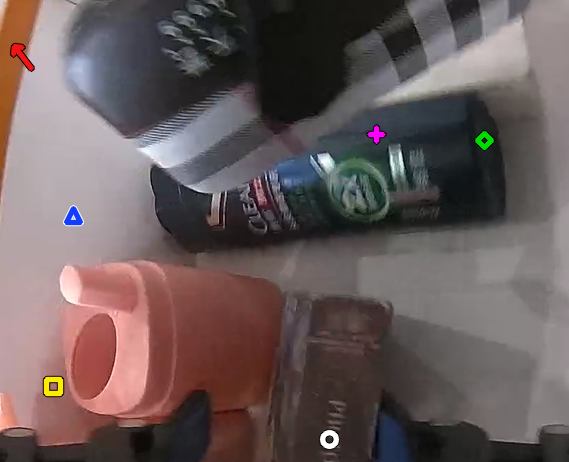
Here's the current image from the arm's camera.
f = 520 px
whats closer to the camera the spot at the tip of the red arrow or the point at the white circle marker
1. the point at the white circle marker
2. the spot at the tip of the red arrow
1.
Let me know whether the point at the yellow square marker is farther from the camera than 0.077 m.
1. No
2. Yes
2.
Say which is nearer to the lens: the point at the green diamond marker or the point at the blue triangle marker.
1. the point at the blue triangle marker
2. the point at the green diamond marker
2.
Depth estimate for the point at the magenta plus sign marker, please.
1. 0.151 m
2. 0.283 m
1.
